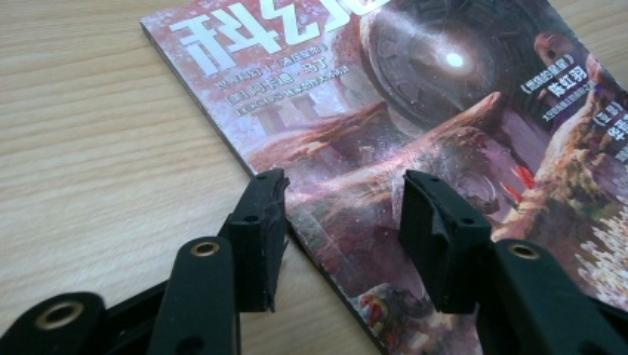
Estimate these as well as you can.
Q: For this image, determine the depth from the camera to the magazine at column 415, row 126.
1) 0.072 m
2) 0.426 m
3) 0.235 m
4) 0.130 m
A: 4
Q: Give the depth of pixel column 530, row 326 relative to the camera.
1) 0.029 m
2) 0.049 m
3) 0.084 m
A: 2
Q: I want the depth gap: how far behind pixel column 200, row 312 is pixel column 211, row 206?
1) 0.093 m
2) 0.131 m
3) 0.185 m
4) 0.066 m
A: 4
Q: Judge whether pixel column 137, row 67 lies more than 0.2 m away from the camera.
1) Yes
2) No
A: 2
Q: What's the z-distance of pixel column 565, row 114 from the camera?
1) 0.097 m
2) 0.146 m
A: 2
